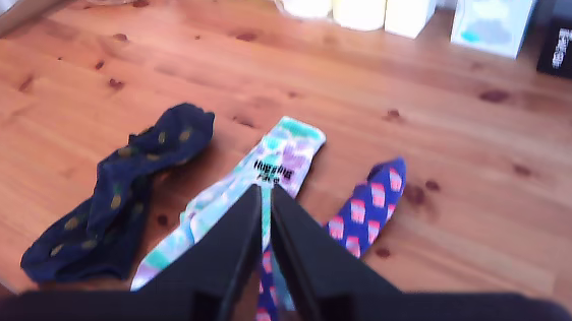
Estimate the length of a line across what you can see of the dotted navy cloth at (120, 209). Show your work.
Real size: about 25.6 cm
Edge pixels: (62, 280), (203, 110)
Size in the image = sqrt((203 - 62)^2 + (280 - 110)^2) = 221 px
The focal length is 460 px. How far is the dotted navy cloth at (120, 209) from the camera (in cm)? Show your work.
Distance = focal length * real size / size in the image = 460 * 25.6 / 221 = 53.3 cm
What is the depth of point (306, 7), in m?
0.836
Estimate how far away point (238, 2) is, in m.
0.924
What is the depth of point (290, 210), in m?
0.110
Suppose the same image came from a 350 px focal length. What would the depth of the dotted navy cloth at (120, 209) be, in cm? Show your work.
Distance = focal length * real size / size in the image = 350 * 25.6 / 221 = 40.5 cm
